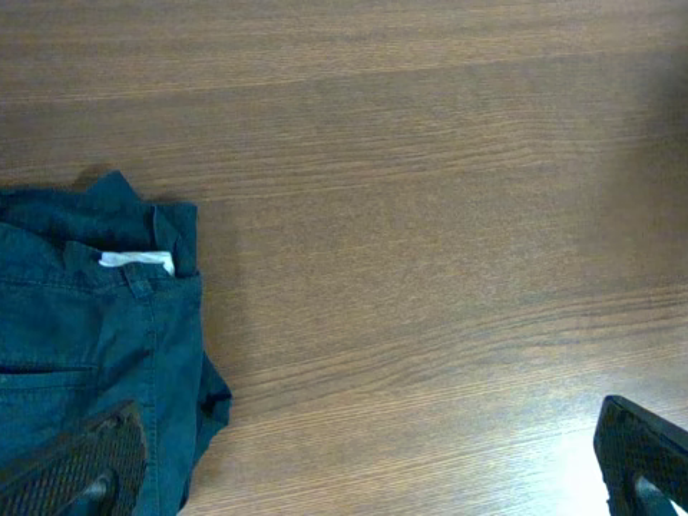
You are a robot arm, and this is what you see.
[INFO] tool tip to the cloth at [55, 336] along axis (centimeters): 19
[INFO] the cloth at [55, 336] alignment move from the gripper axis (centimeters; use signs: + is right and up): -22, -11
